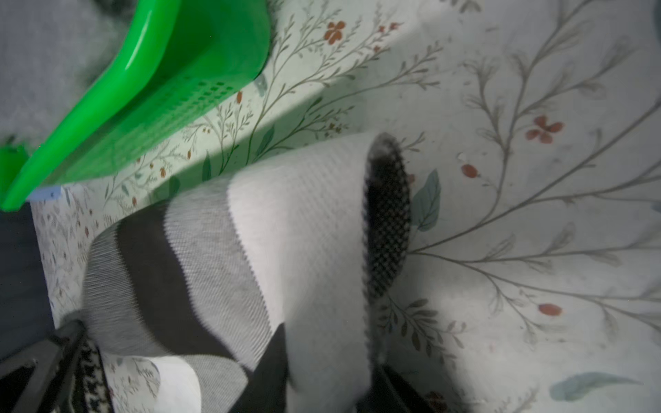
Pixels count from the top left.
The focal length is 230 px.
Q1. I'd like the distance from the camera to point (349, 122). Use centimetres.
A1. 16.3cm.

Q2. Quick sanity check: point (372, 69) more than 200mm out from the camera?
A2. No.

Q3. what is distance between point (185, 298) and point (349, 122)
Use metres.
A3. 0.161m.

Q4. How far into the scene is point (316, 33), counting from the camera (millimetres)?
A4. 170mm.

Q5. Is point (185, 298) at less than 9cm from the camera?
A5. No.

